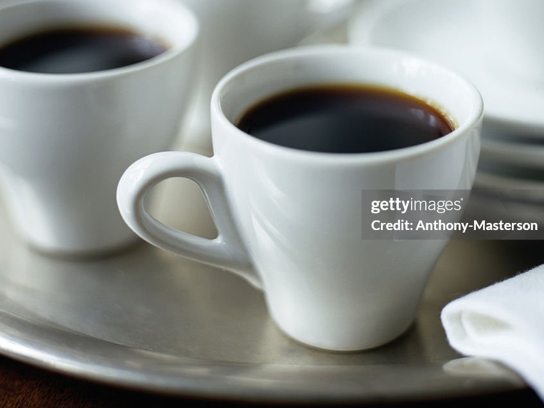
For this image, determine the depth of the espresso cup handle at (176, 238). Answer in a sentence.
The espresso cup handle at (176, 238) appears at a camera distance of 0.347 m.

As seen in the photo, which lies farther from the camera: point (22, 153) or the cup rim at (345, 157)? Answer in a sentence.
Between point (22, 153) and the cup rim at (345, 157), the greater distance from the camera belongs to point (22, 153).

Which sits closer to the camera, point (171, 304) or point (240, 22), in this frame? Answer in a sentence.
Between point (171, 304) and point (240, 22), the one closer to the camera is point (171, 304).

